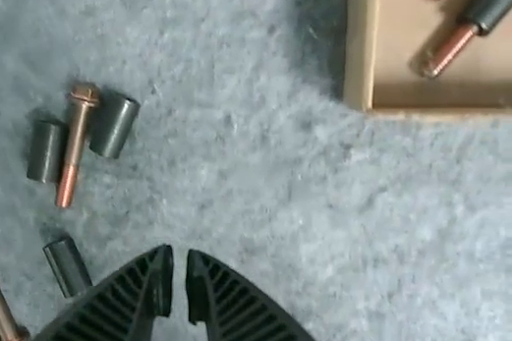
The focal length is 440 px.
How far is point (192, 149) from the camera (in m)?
0.25
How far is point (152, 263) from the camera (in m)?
0.12
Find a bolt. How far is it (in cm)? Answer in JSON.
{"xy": [75, 142], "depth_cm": 25.1}
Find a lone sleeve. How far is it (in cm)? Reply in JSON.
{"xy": [67, 266], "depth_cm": 26.5}
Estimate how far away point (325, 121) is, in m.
0.24
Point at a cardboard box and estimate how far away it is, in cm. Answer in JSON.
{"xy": [360, 28], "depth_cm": 19.7}
